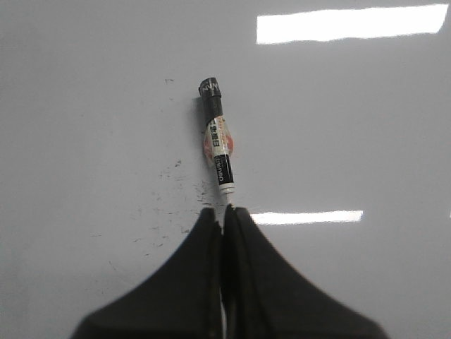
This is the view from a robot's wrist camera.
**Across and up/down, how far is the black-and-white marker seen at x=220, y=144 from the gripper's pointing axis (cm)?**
left 0.2 cm, down 3.6 cm

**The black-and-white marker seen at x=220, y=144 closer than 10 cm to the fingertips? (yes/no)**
no

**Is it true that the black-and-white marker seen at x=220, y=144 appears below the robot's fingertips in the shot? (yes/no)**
no

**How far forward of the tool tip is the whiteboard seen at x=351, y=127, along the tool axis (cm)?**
25.4 cm

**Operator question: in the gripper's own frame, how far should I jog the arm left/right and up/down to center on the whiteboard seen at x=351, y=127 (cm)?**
right 13.6 cm, down 2.9 cm

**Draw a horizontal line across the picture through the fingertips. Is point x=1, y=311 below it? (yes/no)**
yes

